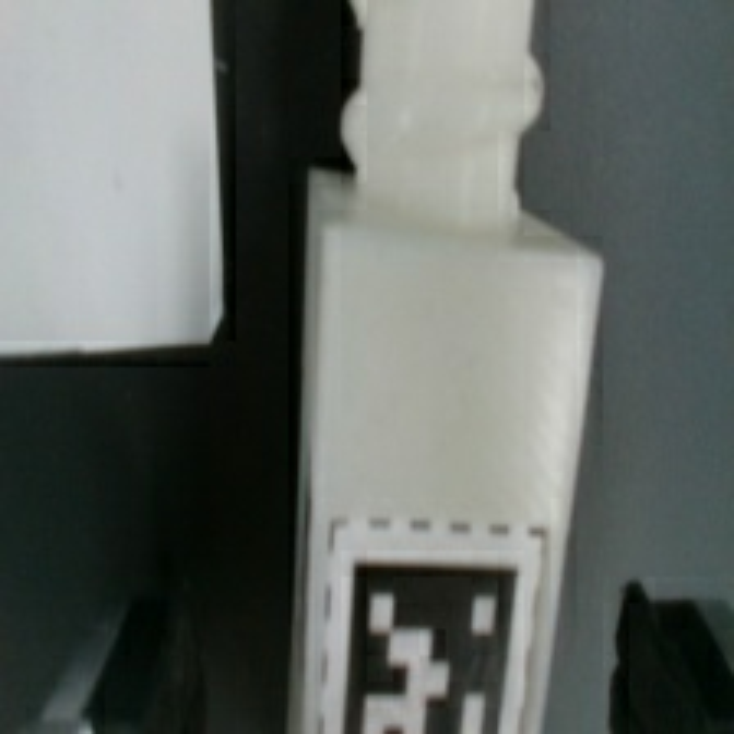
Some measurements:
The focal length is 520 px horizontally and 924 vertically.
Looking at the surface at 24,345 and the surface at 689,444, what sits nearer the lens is the surface at 24,345.
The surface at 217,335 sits 8.2 cm from the camera.
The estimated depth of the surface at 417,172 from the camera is 5.5 cm.
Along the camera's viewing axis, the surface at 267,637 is 9.2 cm out.
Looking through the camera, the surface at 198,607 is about 8.9 cm away.
